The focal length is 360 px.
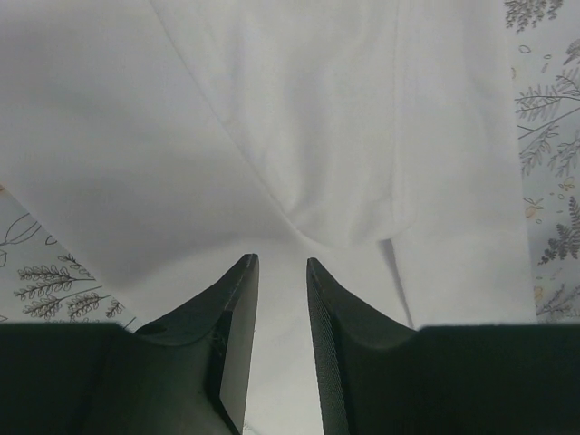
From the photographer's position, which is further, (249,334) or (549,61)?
(549,61)

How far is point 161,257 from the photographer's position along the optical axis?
171 millimetres

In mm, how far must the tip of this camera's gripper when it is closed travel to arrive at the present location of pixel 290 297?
61

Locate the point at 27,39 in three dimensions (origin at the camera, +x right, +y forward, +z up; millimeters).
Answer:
(-91, 125, 64)

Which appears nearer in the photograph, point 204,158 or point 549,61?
point 204,158

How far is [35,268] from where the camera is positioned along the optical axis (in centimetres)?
15.6

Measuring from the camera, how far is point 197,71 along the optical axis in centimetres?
14.5

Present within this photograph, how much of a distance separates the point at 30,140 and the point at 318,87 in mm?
121

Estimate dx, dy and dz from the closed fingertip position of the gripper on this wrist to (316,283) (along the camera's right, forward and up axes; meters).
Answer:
(0.012, -0.040, -0.001)

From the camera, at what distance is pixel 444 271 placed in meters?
0.234

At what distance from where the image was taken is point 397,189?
19.7cm

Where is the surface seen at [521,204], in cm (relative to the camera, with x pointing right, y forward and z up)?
(15.7, 23.2, 1.1)

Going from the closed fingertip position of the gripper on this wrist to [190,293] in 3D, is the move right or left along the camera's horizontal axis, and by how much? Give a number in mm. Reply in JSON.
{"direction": "left", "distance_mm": 46}

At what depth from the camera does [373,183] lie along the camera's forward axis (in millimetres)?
190

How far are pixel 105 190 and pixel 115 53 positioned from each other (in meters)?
0.055

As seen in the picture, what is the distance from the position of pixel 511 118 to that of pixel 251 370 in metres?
0.213

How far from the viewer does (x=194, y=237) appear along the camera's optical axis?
0.172 meters

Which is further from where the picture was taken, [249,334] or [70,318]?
[70,318]

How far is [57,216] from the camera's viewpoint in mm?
150

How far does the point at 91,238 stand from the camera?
158 millimetres

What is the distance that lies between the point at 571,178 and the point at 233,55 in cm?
23.7

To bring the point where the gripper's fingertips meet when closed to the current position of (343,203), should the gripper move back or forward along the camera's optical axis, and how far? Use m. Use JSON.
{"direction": "forward", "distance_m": 0.040}

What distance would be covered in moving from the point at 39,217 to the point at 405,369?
0.528 ft

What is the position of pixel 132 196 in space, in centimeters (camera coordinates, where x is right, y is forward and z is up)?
(-6.6, 15.7, 1.1)

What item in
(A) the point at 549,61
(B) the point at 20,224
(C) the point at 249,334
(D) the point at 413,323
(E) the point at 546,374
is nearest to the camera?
(E) the point at 546,374

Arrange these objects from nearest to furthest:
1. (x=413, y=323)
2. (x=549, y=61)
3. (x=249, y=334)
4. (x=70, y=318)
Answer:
(x=249, y=334), (x=70, y=318), (x=549, y=61), (x=413, y=323)

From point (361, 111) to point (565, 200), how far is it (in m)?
0.178
